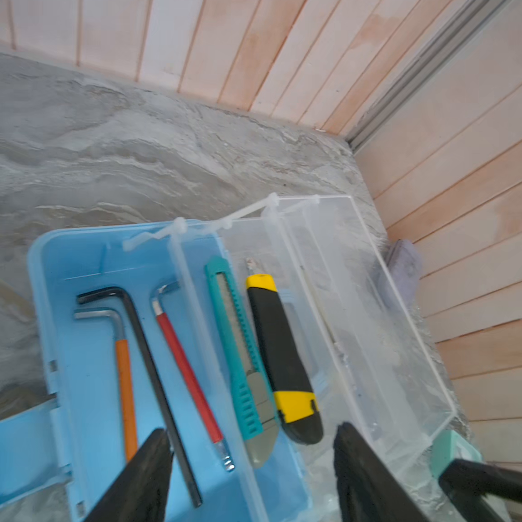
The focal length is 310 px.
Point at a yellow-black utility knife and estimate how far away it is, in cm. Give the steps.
Position in the image: (286, 372)
Opposite edges: (261, 356), (296, 346)
Apparent size = √((296 − 261)² + (356 − 346)²) = 36 px
Physical size ≈ 3.3 cm
Distance = focal length × physical size / apparent size = 310 × 3.3 / 36 = 28.4 cm
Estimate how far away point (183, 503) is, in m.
0.264
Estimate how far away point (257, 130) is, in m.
0.529
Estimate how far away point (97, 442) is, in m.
0.251
